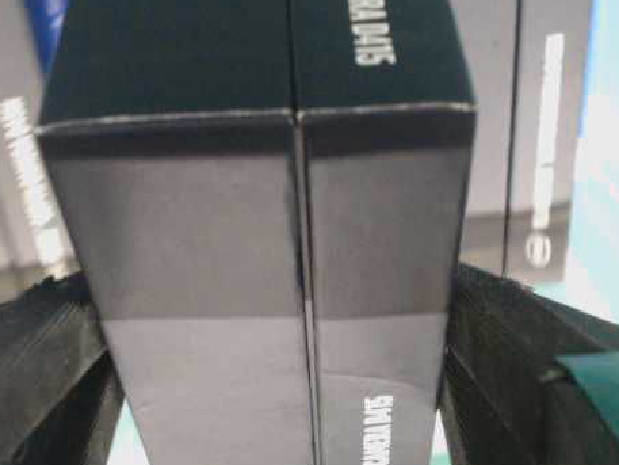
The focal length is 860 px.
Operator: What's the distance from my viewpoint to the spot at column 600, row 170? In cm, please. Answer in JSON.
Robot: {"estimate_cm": 35.3}
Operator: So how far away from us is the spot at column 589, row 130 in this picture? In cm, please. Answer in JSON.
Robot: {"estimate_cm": 36.2}
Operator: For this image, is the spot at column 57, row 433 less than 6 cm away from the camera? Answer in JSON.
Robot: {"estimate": false}
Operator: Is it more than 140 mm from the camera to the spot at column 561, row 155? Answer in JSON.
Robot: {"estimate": true}
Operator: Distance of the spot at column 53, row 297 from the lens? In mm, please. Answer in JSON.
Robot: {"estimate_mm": 136}
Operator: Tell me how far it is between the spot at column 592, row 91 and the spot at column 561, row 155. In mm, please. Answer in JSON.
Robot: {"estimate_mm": 105}
